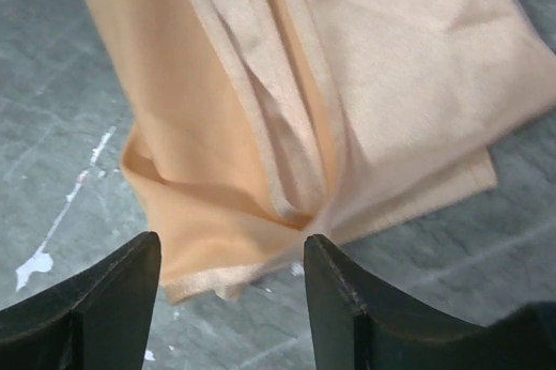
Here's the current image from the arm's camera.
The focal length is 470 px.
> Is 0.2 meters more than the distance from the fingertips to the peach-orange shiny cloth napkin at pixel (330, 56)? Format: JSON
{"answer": true}
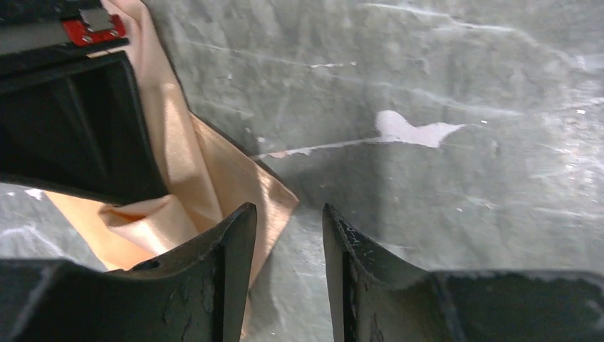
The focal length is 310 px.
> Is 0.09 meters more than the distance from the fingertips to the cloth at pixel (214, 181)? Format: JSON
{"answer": true}
